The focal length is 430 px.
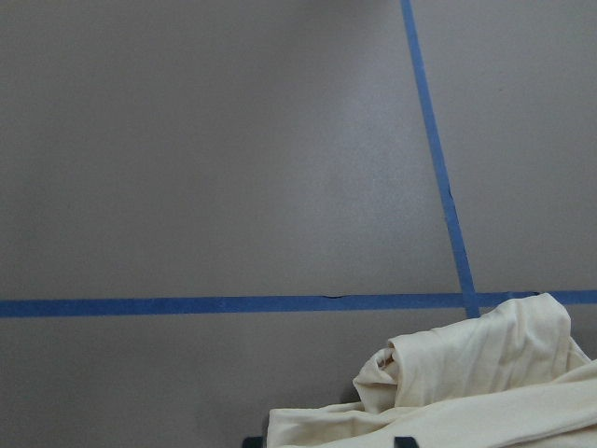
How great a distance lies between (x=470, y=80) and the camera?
37.9 cm

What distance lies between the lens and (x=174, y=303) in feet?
0.86

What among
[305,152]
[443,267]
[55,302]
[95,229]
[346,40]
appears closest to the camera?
[55,302]

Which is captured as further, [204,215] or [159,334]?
[204,215]

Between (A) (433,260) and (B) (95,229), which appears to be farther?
(A) (433,260)

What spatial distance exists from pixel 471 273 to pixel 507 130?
0.14 metres

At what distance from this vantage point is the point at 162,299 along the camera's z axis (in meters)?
0.26

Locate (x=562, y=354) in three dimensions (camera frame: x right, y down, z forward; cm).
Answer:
(17.1, 8.3, 28.0)

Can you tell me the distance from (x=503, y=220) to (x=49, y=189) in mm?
319

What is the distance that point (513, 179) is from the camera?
0.34m

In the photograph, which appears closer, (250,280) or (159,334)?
(159,334)

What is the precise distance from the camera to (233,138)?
0.32 meters

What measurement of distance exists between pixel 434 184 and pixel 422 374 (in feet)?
0.49

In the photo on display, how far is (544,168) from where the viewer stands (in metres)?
0.35

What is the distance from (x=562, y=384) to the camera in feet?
0.88

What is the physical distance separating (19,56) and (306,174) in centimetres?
22.9

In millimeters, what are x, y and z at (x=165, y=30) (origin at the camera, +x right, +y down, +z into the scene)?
(-108, -158, 349)

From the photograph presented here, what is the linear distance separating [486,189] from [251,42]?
0.731ft

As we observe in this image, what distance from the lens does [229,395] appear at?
0.25m

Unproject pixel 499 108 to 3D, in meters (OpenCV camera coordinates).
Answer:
(0.172, -0.101, 0.371)

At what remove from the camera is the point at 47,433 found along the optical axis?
8.94 inches

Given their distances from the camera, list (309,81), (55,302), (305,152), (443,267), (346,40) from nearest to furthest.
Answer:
1. (55,302)
2. (443,267)
3. (305,152)
4. (309,81)
5. (346,40)

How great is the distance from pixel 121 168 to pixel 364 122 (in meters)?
0.18
